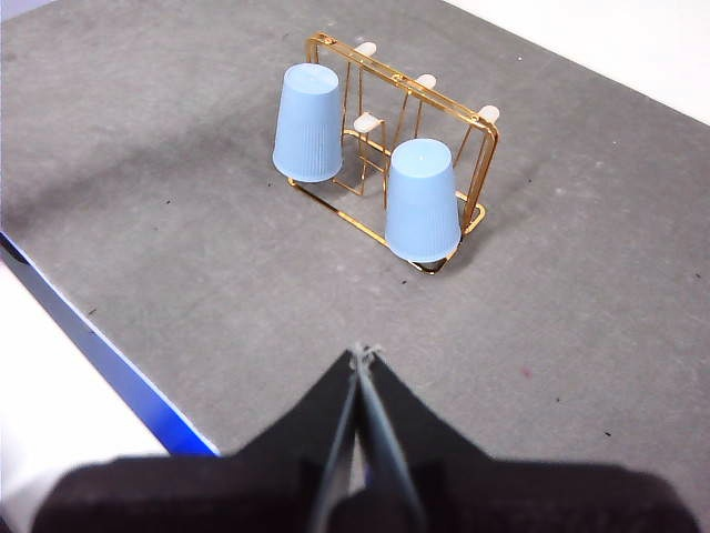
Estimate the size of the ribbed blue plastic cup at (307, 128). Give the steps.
Actual span: about 11.9 cm
Edges: (307, 63), (307, 181)
Span in the image = 181 - 63 = 118 px
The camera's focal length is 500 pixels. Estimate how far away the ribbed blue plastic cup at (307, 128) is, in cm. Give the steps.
Depth = focal length * actual span / span in the image = 500 * 11.9 / 118 = 50.4 cm
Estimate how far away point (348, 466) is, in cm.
11.4
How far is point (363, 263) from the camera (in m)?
0.567
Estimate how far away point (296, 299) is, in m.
0.537
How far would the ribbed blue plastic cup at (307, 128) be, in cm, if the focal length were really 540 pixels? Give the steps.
Depth = focal length * actual span / span in the image = 540 * 11.9 / 118 = 54.5 cm
